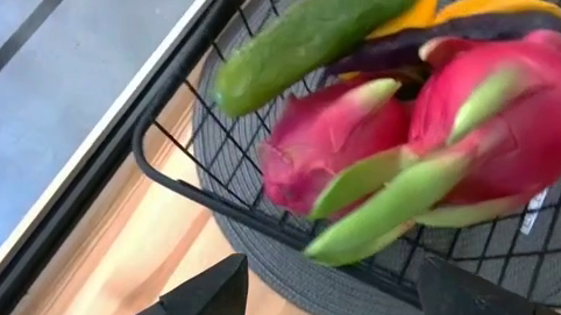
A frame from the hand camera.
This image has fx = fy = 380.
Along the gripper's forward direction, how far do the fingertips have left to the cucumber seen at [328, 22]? 0.145 metres in the pointing direction.
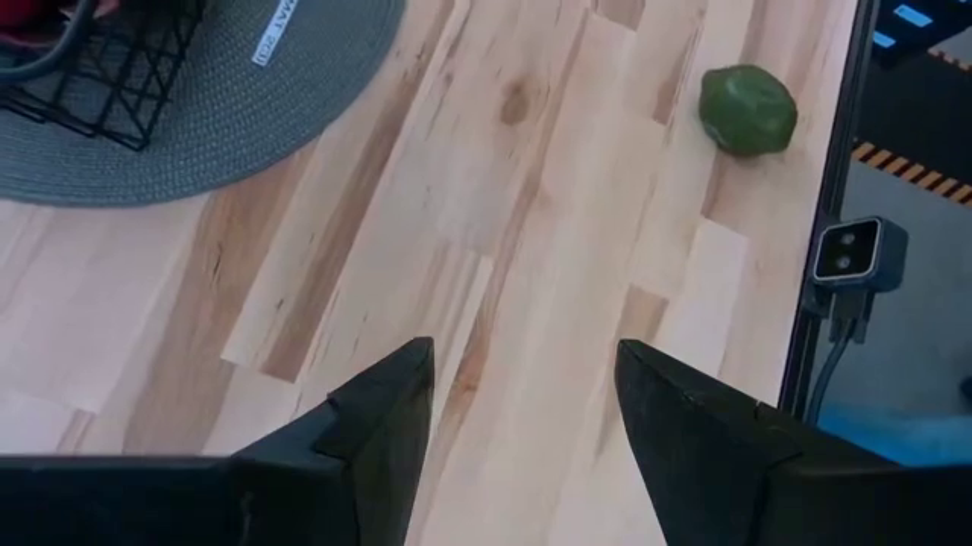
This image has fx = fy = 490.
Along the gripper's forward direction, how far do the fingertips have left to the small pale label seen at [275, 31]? 0.247 metres in the pointing direction.
